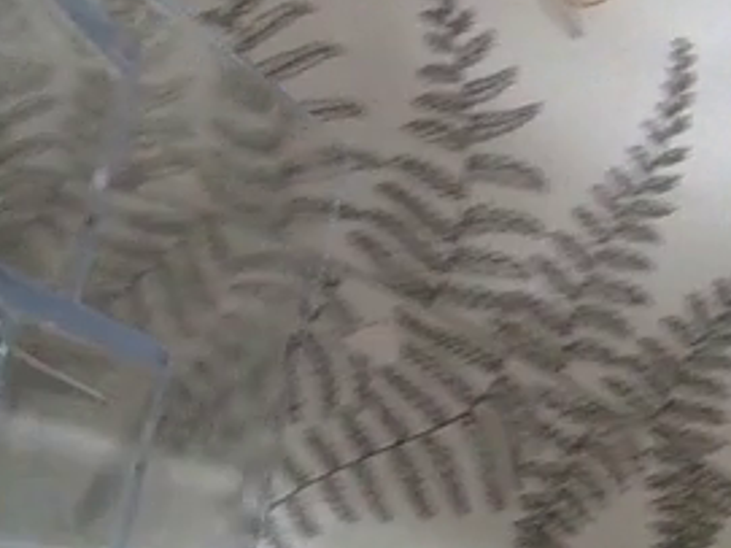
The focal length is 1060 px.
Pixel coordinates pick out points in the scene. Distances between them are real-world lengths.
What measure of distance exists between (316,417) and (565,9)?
0.218ft

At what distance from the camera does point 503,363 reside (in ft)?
0.471

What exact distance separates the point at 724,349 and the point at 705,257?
1.2cm

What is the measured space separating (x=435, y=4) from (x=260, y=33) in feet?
0.087

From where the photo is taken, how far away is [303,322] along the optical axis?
150 mm

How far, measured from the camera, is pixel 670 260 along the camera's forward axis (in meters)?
0.140

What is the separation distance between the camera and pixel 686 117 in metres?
0.140

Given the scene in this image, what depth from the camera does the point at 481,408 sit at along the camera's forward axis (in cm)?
14.4

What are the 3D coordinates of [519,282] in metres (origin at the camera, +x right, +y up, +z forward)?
(0.021, -0.001, 0.144)

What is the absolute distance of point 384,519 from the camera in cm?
14.6

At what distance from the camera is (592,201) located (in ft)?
0.467

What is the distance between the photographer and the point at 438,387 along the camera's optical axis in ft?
0.477

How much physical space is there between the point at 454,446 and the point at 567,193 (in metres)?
0.038

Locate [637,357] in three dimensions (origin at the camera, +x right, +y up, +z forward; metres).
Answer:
(0.036, -0.011, 0.140)

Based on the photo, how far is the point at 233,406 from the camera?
0.464 ft

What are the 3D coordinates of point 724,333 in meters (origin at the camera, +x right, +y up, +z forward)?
(0.047, -0.008, 0.137)

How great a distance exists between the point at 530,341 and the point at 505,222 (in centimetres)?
1.6
